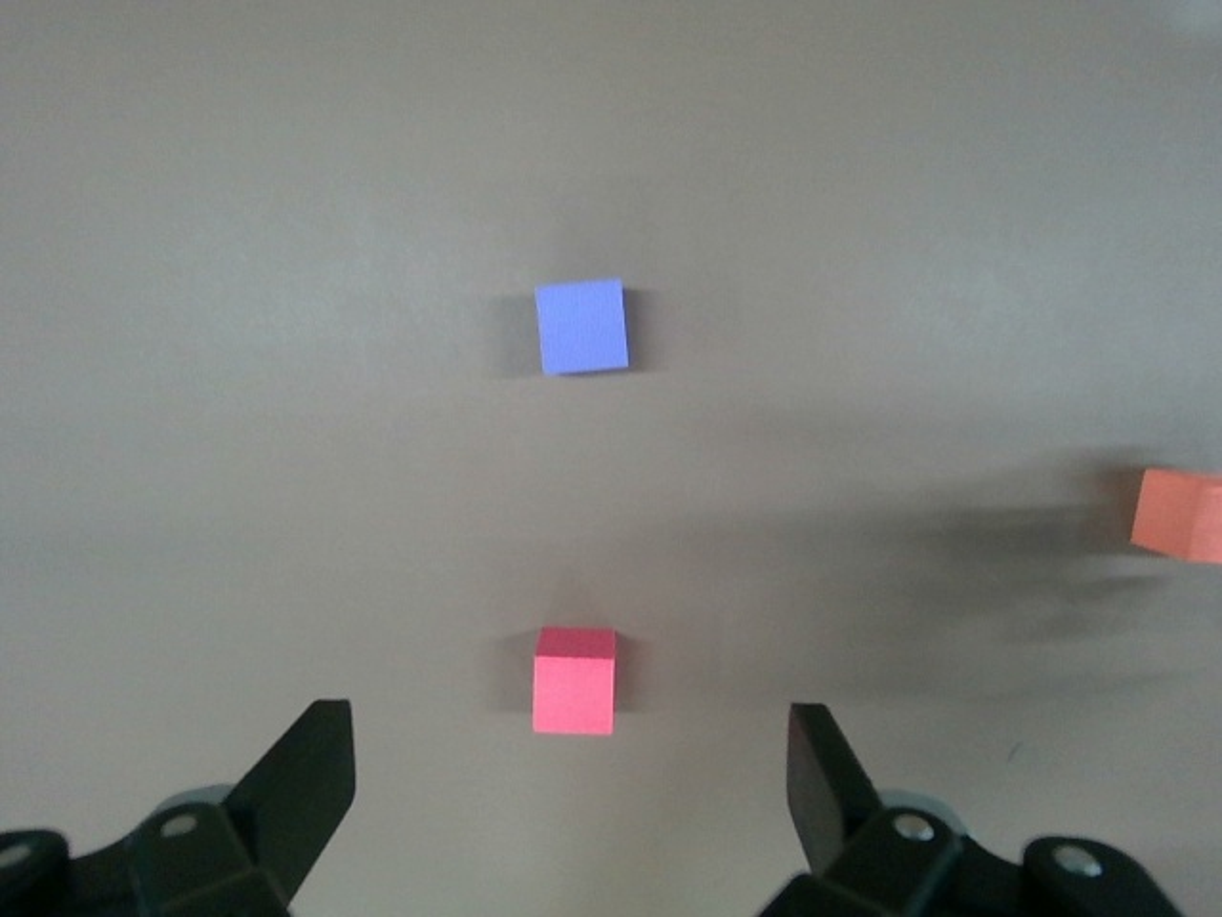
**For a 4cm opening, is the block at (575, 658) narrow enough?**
no

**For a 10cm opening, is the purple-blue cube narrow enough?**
yes

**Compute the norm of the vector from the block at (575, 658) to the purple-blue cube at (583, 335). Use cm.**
Estimated: 23.8cm.

